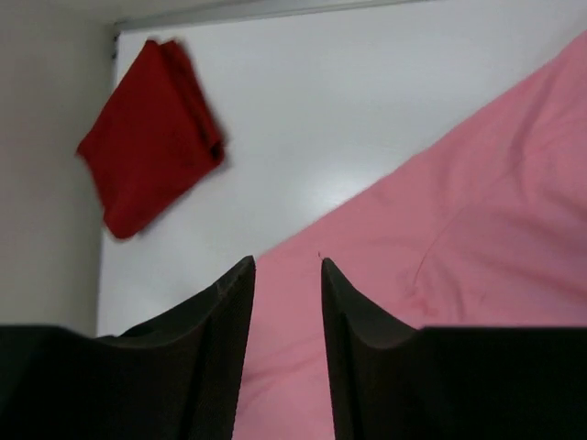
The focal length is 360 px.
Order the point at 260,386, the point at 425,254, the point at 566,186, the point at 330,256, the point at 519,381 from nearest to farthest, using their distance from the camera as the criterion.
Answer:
the point at 519,381 → the point at 566,186 → the point at 425,254 → the point at 330,256 → the point at 260,386

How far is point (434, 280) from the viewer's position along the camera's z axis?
32.7 cm

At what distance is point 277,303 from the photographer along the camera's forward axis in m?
0.424

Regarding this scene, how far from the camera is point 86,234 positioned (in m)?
0.629

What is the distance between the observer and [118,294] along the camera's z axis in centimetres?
60.1

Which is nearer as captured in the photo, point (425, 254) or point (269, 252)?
point (425, 254)

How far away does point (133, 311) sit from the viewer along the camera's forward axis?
0.581 meters

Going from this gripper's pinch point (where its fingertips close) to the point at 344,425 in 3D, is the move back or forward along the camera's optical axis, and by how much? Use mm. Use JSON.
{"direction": "back", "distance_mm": 75}

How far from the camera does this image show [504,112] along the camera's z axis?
0.943ft

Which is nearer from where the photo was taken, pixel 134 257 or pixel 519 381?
pixel 519 381

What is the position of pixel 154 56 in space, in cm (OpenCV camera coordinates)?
(-19.3, -21.1, 46.8)

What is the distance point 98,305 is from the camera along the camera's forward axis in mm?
629

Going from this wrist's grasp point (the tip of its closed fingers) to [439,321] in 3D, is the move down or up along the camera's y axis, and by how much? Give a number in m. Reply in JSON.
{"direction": "down", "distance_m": 0.076}

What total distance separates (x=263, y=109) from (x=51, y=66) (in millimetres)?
421

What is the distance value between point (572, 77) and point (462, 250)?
0.505 feet

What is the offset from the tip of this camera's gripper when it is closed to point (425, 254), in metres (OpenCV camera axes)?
(0.119, 0.015, 0.181)

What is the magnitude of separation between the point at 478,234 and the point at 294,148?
202 millimetres

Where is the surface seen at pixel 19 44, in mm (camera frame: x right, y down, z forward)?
(-429, -263, 542)

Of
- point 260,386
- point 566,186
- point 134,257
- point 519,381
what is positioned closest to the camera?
point 519,381

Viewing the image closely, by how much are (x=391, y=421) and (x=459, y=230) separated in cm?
29.7

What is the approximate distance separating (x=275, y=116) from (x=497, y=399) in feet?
1.301

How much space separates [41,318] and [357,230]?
62.5cm

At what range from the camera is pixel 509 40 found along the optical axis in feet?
0.923

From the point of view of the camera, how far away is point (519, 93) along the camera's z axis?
28.1cm

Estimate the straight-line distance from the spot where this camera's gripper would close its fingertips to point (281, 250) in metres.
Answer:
0.268

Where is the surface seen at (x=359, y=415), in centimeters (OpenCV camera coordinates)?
(1.0, 3.5, 6.3)

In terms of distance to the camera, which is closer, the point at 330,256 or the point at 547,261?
the point at 547,261
